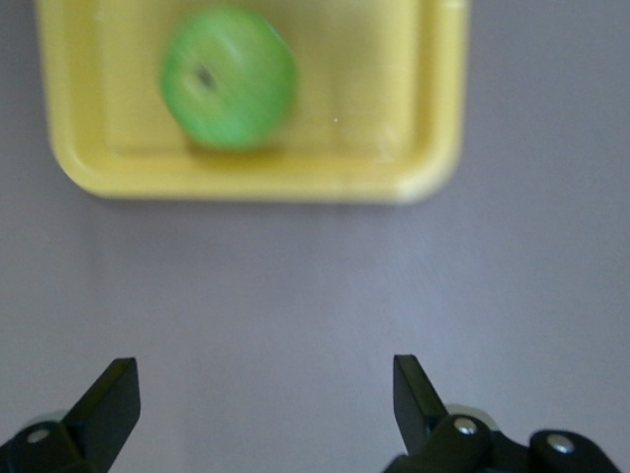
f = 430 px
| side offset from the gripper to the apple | 22 millimeters left |
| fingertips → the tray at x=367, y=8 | 224 millimeters |
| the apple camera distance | 220 millimeters |
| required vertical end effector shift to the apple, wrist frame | 119 millimeters up |
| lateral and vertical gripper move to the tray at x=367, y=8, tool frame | 59 millimeters right; 172 millimeters up |
